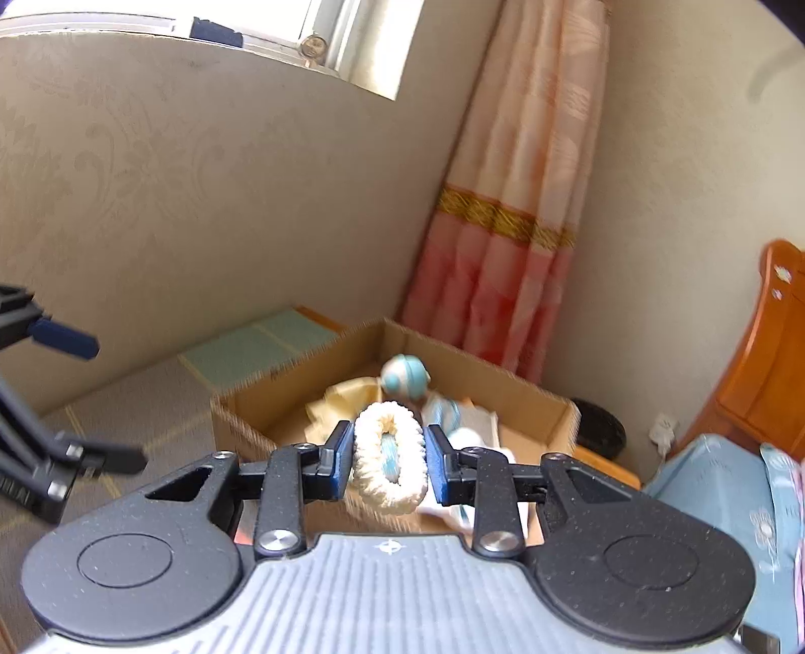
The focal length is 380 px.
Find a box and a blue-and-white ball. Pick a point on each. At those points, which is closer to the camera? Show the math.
Box: pixel (261, 416), depth ≈ 30.5 cm
Blue-and-white ball: pixel (403, 376), depth ≈ 38.3 cm
Comparison: 30.5 < 38.3
Closer to the camera: box
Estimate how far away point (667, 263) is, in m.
0.864
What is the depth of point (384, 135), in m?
0.552
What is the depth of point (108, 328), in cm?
31.4
